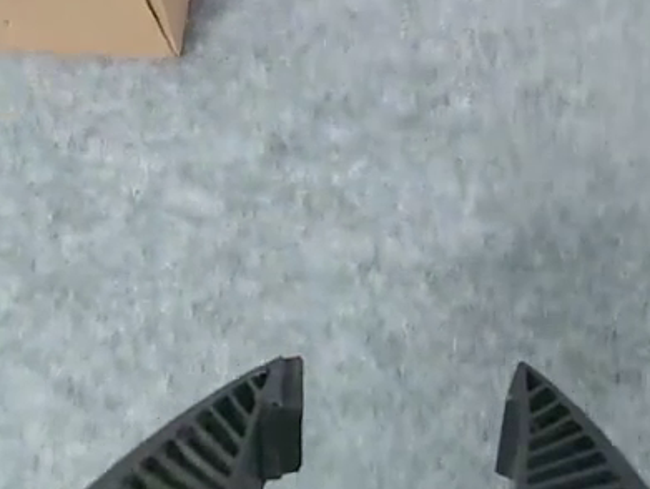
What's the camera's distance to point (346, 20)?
Depth: 34.4 cm.
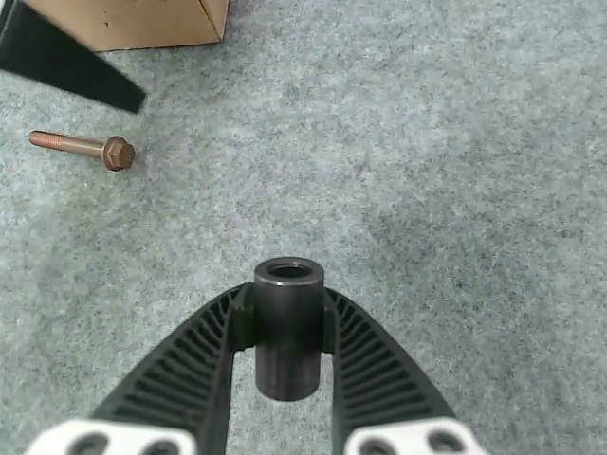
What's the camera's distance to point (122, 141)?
Depth: 25.2 cm.
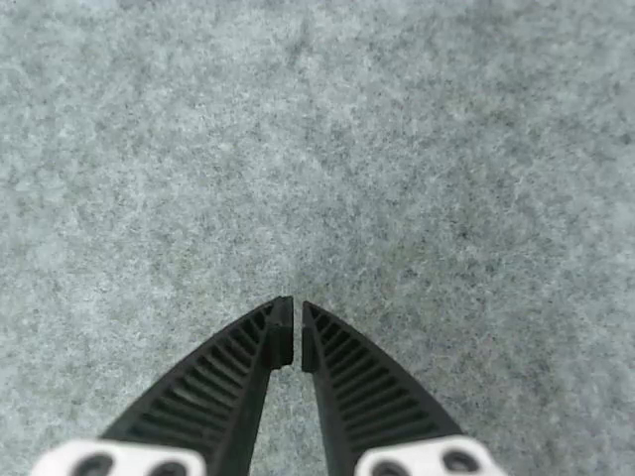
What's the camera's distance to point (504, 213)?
Depth: 13.8 cm.
